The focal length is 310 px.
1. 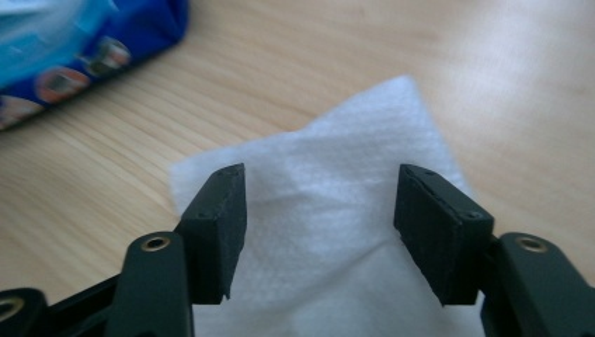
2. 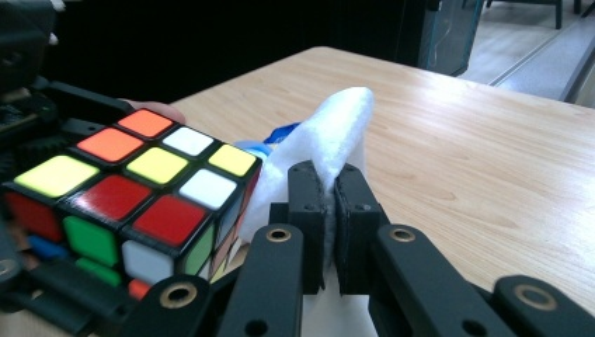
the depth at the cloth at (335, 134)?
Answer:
111 mm
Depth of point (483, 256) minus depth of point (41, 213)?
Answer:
142 mm
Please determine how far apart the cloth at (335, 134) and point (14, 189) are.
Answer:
99 mm
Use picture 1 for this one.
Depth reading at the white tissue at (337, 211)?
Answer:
105 mm
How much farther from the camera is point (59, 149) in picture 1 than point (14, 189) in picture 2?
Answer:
53 mm
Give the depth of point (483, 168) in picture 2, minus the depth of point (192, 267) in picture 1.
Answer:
233 mm
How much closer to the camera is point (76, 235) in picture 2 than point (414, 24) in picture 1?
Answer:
109 mm
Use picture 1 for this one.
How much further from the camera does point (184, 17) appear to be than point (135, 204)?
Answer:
45 mm
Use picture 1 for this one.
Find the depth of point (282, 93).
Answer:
161 mm
